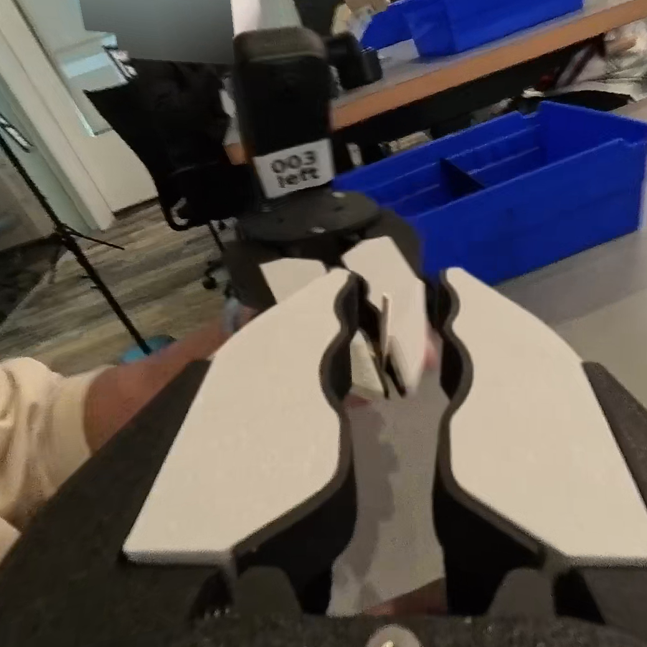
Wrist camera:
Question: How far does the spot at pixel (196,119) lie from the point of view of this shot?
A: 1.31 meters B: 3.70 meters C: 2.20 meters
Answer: C

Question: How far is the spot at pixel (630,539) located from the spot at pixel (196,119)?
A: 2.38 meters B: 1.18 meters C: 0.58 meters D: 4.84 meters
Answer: A

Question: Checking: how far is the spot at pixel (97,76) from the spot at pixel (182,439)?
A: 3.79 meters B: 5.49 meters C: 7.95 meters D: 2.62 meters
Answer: B

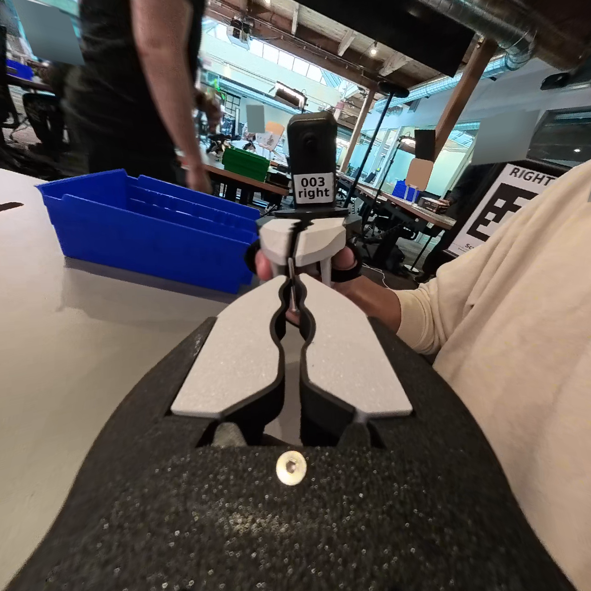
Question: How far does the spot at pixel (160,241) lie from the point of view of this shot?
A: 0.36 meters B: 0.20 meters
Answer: A

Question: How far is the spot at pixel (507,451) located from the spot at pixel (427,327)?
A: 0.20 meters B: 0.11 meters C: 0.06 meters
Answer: A

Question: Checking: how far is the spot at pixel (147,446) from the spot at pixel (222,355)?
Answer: 0.03 meters

